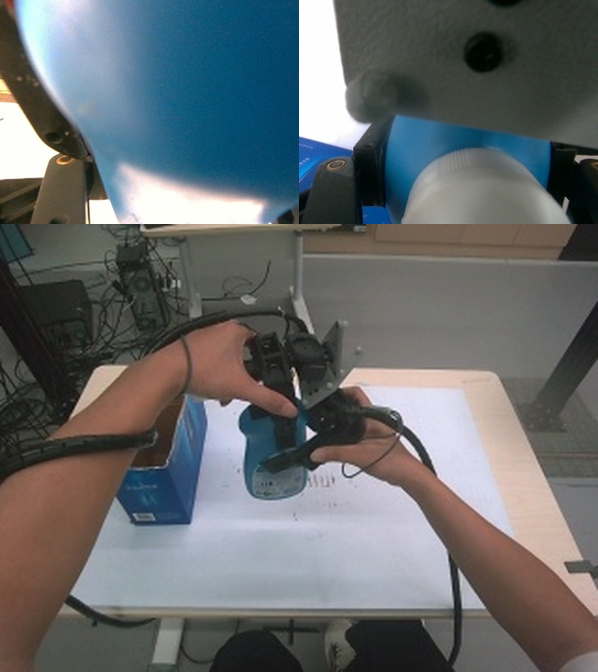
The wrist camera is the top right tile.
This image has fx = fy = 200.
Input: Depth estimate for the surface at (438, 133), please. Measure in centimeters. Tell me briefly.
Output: Somewhere near 6.6 centimeters.
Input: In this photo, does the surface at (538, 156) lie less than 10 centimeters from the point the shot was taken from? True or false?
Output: true
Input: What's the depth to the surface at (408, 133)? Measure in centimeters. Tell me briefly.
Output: Roughly 7.1 centimeters.
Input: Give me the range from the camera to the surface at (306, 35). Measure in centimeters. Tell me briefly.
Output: Maybe 31.2 centimeters.
